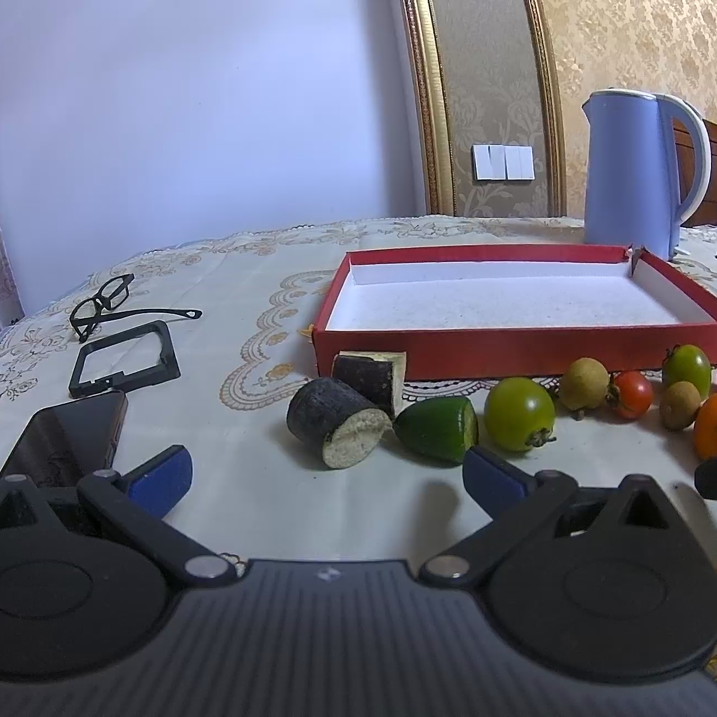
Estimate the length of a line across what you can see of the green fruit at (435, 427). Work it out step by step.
Real span ≈ 2.7 cm
Endpoints: (435, 397), (435, 458)
Span in pixels = 458 - 397 = 61 px
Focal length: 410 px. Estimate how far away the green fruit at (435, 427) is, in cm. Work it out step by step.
Depth = focal length · real span / span in pixels = 410 · 2.7 / 61 = 18.1 cm
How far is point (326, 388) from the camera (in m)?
0.183
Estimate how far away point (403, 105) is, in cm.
90.7
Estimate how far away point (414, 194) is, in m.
1.004
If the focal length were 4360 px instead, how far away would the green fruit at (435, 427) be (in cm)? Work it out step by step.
Depth = focal length · real span / span in pixels = 4360 · 2.7 / 61 = 193.0 cm
